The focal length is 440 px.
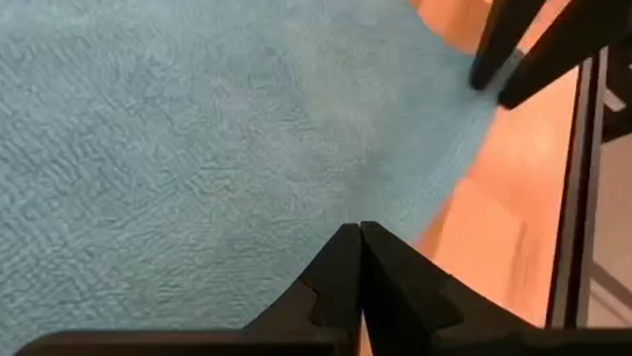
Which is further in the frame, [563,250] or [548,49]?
[563,250]

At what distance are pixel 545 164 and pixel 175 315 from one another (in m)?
0.17

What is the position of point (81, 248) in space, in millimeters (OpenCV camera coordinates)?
(-52, 16, 97)

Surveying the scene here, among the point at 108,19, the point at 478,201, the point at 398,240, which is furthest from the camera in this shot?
the point at 478,201

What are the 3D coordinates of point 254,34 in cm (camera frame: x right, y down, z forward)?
(-2.0, -4.6, 14.0)

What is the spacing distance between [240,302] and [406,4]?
13.8 cm

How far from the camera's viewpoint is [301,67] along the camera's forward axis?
145 millimetres

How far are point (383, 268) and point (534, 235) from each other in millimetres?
120

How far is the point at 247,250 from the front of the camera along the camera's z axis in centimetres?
11.5

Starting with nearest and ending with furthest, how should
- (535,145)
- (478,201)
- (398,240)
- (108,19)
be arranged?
(398,240) → (108,19) → (478,201) → (535,145)

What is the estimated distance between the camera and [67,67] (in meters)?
0.11

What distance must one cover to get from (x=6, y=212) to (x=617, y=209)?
2115 mm

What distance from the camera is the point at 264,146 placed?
12.9cm

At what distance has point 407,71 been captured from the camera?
0.17m

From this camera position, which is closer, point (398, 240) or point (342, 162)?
point (398, 240)

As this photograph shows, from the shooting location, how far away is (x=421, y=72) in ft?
0.57

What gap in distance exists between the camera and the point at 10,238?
3.64 inches

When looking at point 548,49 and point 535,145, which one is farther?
point 535,145

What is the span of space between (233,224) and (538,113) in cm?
15.8

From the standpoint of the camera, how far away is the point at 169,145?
0.12 m

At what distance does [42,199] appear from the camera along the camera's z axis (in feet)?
0.32

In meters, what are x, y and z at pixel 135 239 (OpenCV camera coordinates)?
(-0.042, 0.014, 0.103)

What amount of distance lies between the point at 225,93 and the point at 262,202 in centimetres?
3.4
